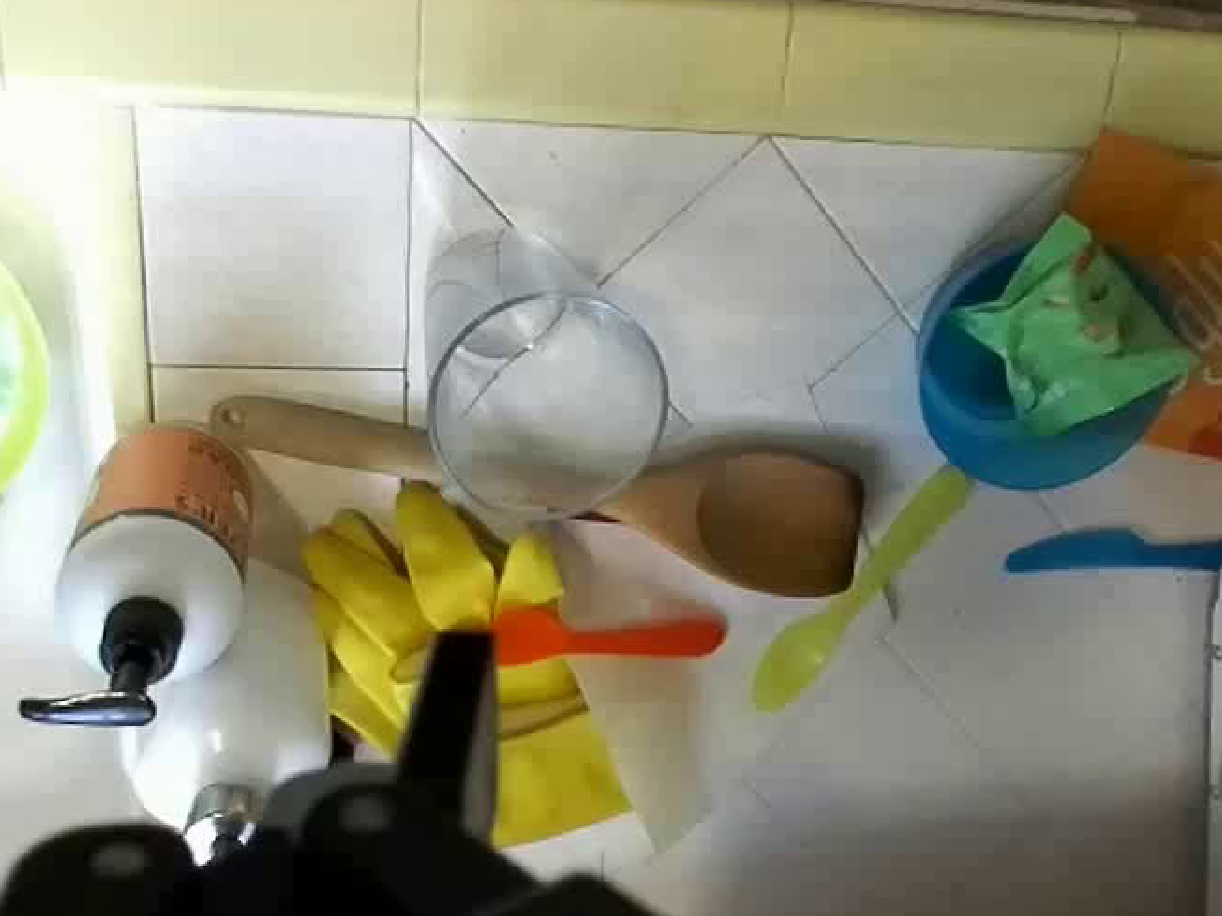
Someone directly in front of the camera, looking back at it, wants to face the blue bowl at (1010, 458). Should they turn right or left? left
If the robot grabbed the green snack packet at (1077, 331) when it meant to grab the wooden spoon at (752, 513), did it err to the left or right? right
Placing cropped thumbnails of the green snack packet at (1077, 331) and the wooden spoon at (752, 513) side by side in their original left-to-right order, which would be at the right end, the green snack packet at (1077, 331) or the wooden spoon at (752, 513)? the green snack packet
